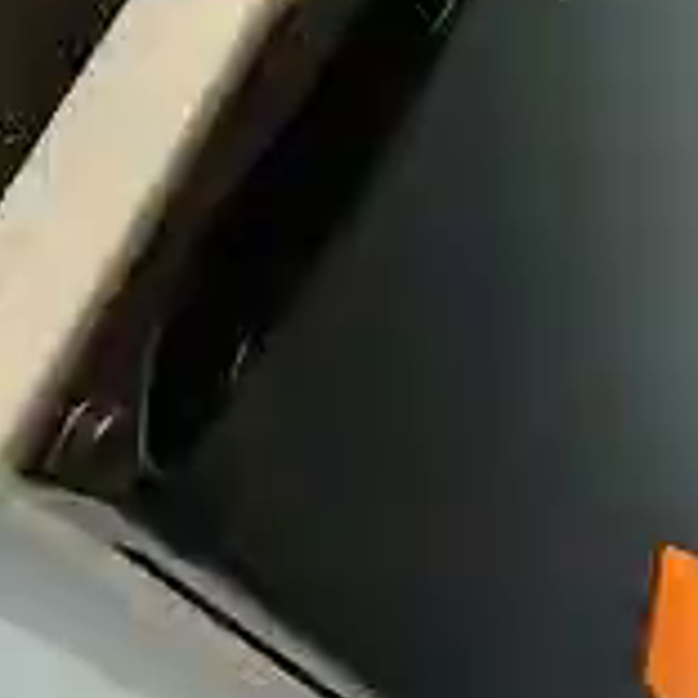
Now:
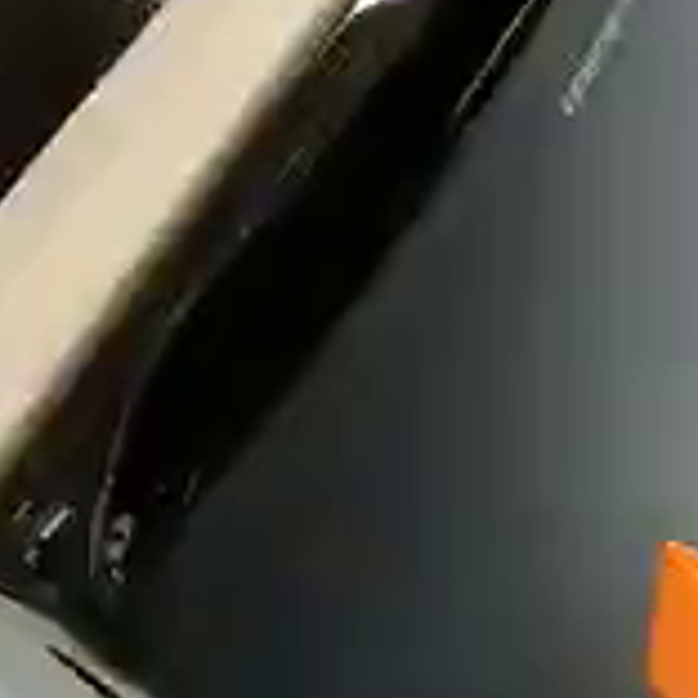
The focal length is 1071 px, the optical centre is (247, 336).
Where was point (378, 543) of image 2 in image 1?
[428, 431]
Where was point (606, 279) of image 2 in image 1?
[638, 161]
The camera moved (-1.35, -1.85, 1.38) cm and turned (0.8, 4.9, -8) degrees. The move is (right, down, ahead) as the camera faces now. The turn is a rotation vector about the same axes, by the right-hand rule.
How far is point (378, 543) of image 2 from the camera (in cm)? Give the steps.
Same point in image 1: (428, 431)
Lens distortion: small
With the camera's turn undone = (428, 431) rotated by (-0.8, -4.9, 8) degrees = (320, 463)
Shift in y = 463 − 543 = -80 px
Pixels from centre = 463 − 336 = 127 px
Depth = (focal length × move down − pixels from centre × move ahead) / shift = (1071 × (-1.85) − 127 × 1.38) / (-80) = (-1981.35 − 175.26) / (-80) = -2156.61 / (-80) = 27.0 cm
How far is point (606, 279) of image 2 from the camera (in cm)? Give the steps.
Same point in image 1: (638, 161)
Lens distortion: small
With the camera's turn undone = (638, 161) rotated by (-0.8, -4.9, 8) degrees = (555, 229)
Shift in x = 555 − 606 = -51 px
Pixels from centre = 555 − 247 = 308 px
Depth = (focal length × move right − pixels from centre × move ahead) / shift = (1071 × (-1.35) − 308 × 1.38) / (-51) = (-1445.85 − 425.04) / (-51) = -1870.89 / (-51) = 36.7 cm
